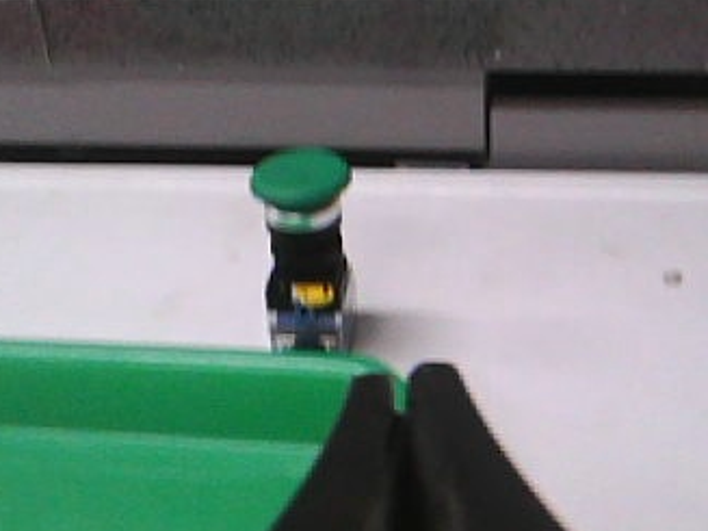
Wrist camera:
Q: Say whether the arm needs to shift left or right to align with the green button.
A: Left
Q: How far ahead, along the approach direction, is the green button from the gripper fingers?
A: 0.271 metres
